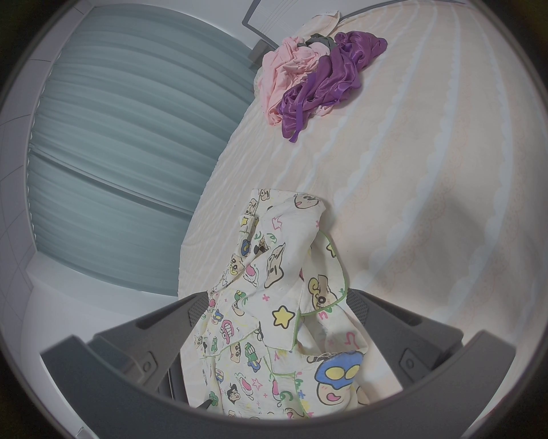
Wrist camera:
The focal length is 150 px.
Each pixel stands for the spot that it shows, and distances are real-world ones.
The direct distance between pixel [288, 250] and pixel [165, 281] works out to 241cm.
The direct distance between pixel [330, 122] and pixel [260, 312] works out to 31cm.
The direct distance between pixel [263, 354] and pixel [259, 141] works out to 55cm.
